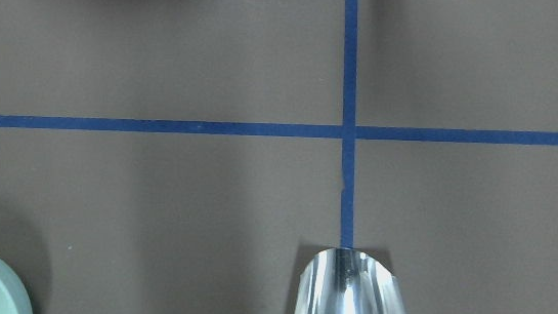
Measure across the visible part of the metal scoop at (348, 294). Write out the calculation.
True span ≈ 7.5 cm
Edge pixels: (298, 294), (399, 294)
Apparent span = 399 − 298 = 101 px
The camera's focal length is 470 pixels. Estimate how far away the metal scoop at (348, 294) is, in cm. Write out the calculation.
Depth = focal length × true span / apparent span = 470 × 7.5 / 101 = 34.9 cm
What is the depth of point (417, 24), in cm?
37.1
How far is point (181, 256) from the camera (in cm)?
38.0
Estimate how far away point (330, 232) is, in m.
0.370
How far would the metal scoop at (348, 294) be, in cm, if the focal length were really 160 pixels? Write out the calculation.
Depth = focal length × true span / apparent span = 160 × 7.5 / 101 = 11.9 cm
